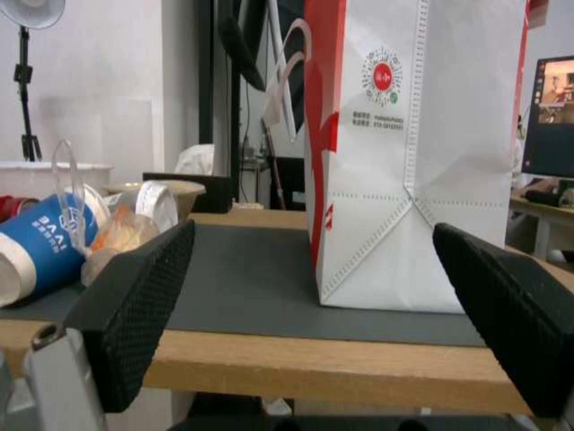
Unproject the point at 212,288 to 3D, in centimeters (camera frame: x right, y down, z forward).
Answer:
(-8.9, 6.2, 34.3)

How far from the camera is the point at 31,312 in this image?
28.5 cm

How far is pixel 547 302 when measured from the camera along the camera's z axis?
2.96 inches

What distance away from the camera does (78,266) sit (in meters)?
0.34

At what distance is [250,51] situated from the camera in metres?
1.17

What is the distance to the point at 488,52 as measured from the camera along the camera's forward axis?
0.919ft

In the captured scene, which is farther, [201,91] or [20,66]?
[201,91]

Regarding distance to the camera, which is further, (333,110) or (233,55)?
(233,55)

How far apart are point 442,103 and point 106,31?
3.039 feet

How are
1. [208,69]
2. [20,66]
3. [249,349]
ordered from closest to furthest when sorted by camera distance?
[249,349] < [20,66] < [208,69]

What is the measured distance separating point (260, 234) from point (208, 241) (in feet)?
0.36

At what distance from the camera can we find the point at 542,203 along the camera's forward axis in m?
1.20

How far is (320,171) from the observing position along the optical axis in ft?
1.09

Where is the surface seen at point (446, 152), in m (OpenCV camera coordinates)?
(0.163, -0.051, 0.299)

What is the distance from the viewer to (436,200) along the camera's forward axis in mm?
306

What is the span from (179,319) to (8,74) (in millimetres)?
991

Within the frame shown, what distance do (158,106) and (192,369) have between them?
0.76 meters

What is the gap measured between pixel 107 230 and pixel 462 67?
408mm

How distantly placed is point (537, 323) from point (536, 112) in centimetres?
151.6

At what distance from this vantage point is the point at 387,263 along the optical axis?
0.31 m

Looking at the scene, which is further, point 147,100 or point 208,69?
point 208,69

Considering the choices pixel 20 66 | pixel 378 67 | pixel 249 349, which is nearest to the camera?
pixel 249 349

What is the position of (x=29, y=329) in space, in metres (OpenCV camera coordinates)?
(-0.232, 0.074, 0.258)
